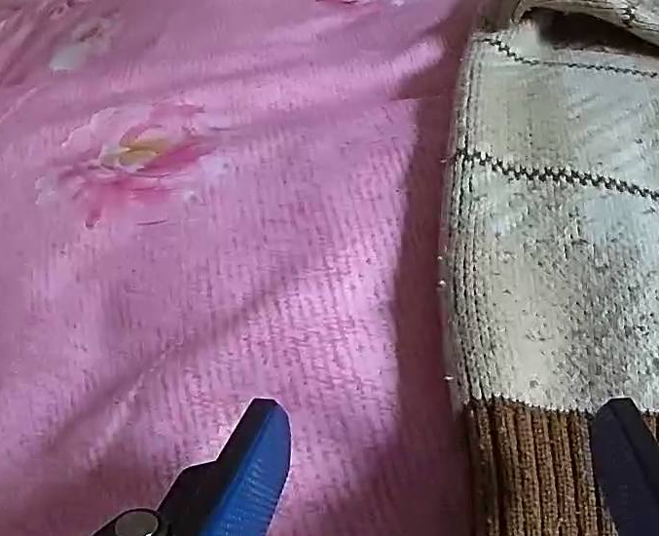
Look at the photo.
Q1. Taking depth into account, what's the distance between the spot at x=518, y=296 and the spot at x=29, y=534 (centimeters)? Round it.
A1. 16cm

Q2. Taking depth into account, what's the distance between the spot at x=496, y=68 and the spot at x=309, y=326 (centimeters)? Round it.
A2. 14cm

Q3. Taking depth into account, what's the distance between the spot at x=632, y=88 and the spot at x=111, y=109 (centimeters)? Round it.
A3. 24cm

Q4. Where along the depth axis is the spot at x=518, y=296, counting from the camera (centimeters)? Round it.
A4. 15cm

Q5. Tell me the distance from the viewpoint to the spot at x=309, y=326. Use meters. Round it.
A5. 0.17m

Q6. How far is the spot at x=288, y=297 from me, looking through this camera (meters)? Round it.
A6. 0.18m

